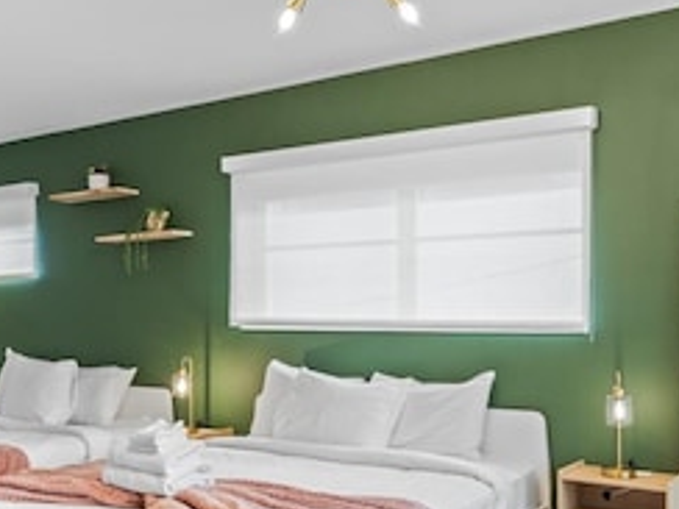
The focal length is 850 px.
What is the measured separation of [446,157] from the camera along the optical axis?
422 cm

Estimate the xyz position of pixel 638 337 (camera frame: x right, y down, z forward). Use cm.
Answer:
(127, 37, 375)

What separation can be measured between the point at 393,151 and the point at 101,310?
7.51 feet

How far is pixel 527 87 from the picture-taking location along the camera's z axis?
4.07 metres

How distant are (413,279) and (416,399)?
0.63 metres

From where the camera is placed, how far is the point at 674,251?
12.2 feet

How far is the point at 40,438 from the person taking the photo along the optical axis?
14.6 feet

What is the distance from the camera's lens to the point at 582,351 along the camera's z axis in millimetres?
3874

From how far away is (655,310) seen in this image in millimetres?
3729

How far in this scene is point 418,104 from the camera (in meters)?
4.35

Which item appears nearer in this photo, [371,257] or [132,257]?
[371,257]

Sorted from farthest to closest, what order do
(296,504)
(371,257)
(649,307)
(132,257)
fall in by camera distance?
(132,257)
(371,257)
(649,307)
(296,504)

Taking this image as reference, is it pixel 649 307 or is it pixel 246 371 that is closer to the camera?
pixel 649 307

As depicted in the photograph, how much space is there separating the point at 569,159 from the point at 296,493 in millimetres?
2021

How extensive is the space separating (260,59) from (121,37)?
0.71m

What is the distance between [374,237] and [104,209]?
6.61 ft

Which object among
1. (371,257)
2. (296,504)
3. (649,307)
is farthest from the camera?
(371,257)

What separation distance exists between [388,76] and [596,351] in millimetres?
1711

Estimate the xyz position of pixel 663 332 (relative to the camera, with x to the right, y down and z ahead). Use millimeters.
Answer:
(1355, 342, 3698)

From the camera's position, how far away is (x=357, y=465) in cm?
356

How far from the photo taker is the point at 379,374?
4310 millimetres

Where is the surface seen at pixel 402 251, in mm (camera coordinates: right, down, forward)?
(303, -1, 4337)

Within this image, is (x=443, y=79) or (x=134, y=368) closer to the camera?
(x=443, y=79)
